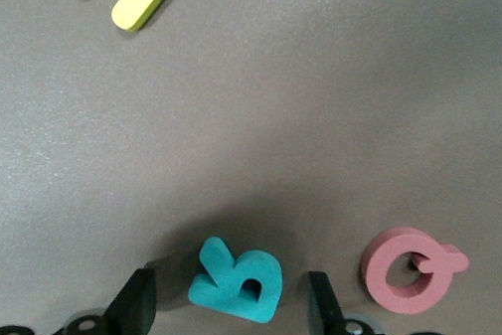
Would a person carrying the pink letter at 414,268 over to the teal letter at 236,281 have to move it toward the right or the left side of the photo?
A. left
B. right

A.

Looking at the gripper camera image, is the teal letter at 236,281 wider than 0.055 m?
A. No
B. Yes

A.

